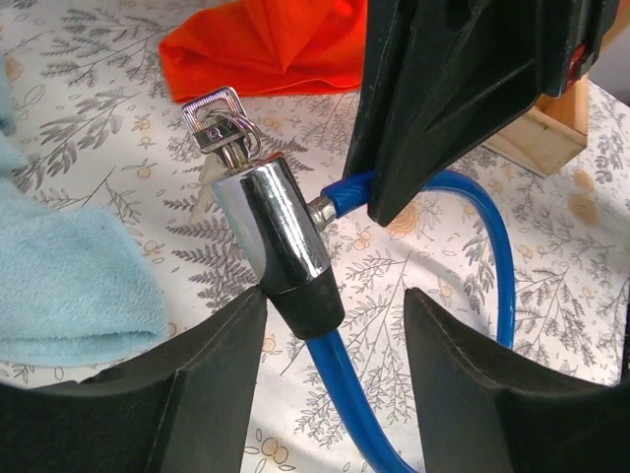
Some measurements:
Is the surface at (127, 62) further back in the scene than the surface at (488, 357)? yes
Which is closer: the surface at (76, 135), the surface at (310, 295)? the surface at (310, 295)
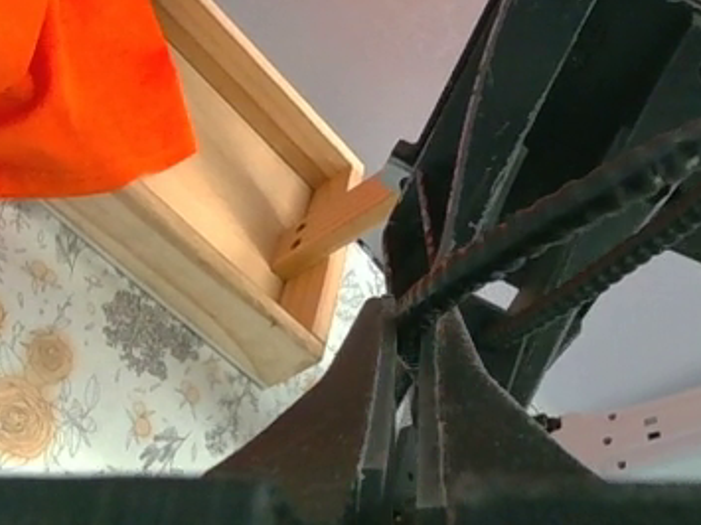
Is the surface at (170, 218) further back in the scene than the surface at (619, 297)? no
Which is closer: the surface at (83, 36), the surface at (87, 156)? the surface at (87, 156)
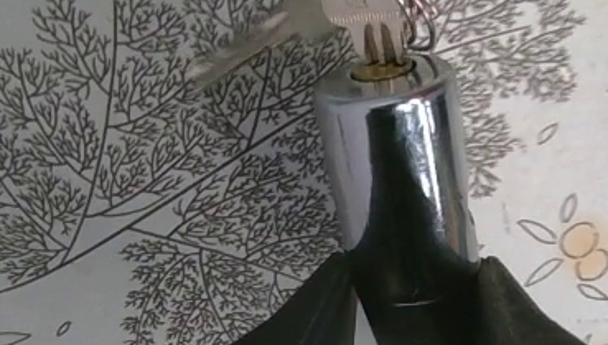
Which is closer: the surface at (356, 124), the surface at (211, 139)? the surface at (356, 124)
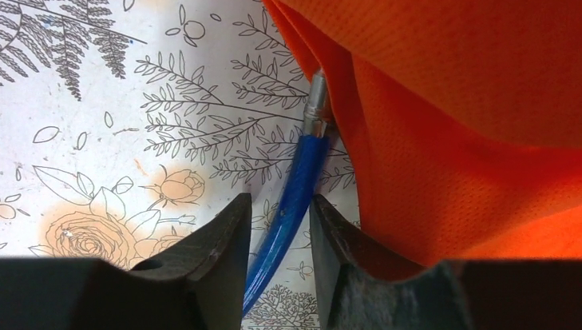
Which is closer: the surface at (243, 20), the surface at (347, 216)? the surface at (243, 20)
